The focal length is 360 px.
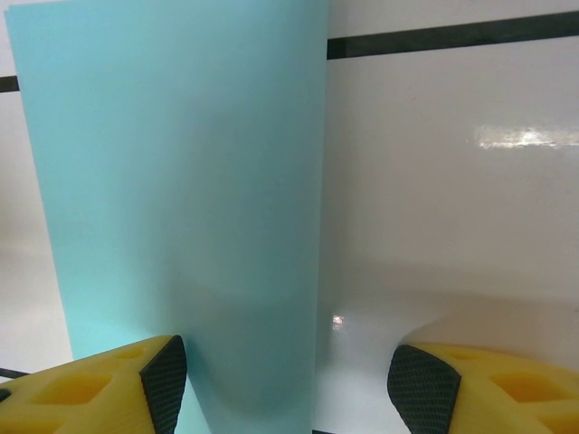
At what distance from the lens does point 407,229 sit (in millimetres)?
73

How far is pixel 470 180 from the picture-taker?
0.067m

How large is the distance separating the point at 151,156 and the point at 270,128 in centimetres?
3.0

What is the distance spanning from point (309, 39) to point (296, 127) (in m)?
0.016

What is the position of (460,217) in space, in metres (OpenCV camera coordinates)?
(0.033, -0.001, 0.069)

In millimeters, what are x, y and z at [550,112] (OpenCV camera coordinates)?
(45, -19, 61)

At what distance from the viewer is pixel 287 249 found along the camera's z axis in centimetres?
7.9

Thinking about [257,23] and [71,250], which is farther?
[71,250]

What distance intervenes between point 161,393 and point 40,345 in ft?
0.206

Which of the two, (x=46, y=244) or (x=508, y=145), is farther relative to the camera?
(x=46, y=244)

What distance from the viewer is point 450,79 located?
0.207ft

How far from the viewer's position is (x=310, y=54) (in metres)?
0.068

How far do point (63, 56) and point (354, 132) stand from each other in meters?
0.068

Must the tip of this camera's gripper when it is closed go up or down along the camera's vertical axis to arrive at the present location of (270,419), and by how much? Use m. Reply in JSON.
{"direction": "down", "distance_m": 0.019}

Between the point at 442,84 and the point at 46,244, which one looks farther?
the point at 46,244

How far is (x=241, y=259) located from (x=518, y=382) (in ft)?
0.202

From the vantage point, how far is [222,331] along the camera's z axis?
0.291ft

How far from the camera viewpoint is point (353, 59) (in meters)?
0.067

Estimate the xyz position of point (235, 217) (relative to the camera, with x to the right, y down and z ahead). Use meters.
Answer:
(-0.012, -0.001, 0.079)

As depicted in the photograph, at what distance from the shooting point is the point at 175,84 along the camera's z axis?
0.075m

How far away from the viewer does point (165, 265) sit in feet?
0.293

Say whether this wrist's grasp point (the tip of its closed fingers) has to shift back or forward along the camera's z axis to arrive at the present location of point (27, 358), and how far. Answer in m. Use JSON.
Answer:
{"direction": "forward", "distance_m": 0.025}

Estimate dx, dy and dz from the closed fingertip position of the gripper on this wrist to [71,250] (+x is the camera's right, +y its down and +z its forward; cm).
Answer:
(-6.2, -2.6, 0.5)

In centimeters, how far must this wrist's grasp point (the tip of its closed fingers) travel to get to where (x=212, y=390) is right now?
2.6

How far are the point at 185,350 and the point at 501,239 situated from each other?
0.080 m
